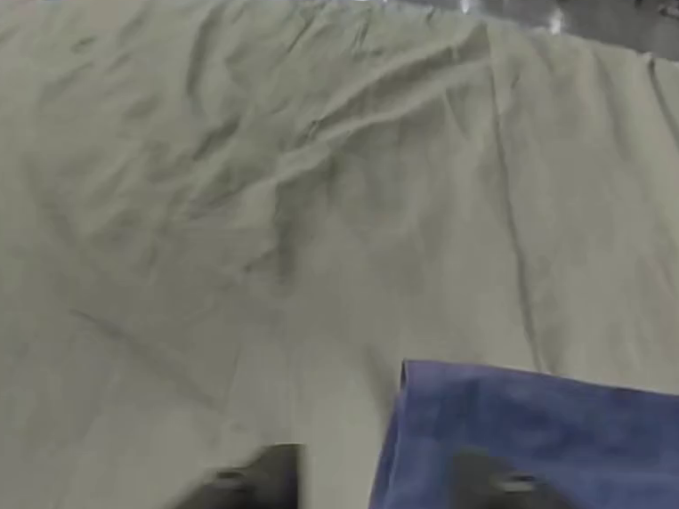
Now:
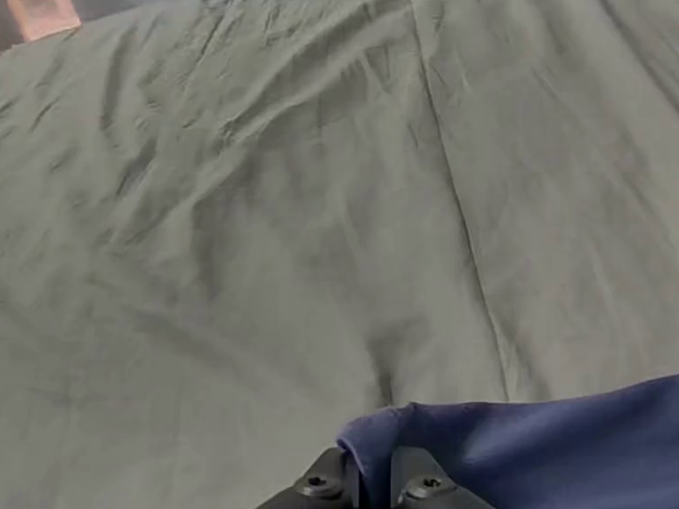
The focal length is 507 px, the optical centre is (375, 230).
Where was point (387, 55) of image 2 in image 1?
[465, 99]
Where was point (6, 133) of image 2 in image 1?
[80, 67]
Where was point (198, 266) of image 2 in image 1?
[273, 242]
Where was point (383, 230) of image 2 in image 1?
[449, 253]
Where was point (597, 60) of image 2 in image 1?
[649, 153]
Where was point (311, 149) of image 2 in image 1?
[389, 165]
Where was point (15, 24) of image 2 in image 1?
out of view
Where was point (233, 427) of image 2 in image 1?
[292, 395]
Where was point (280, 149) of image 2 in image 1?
[361, 157]
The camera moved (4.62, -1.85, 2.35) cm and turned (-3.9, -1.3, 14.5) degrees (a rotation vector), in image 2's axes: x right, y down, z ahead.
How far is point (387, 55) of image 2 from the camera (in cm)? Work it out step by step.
Match in image 1: (465, 99)
Lens distortion: too large to triangulate
Depth by eye ≈ 41.8 cm
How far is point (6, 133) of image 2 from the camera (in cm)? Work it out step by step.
Match in image 1: (80, 67)
Lens distortion: too large to triangulate
Depth by eye ≈ 42.6 cm
